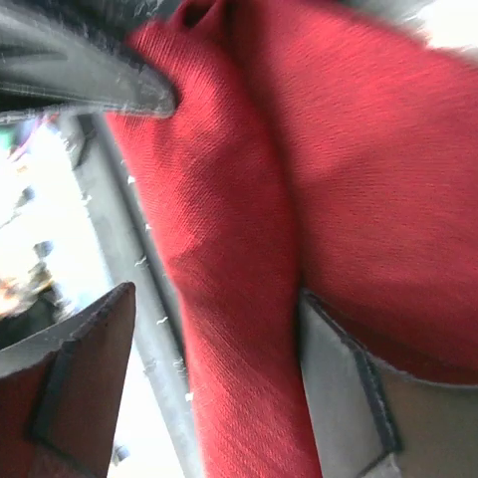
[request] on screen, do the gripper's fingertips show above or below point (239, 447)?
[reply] above
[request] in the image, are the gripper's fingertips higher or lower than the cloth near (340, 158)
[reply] lower
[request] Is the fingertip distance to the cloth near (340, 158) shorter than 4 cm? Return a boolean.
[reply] false
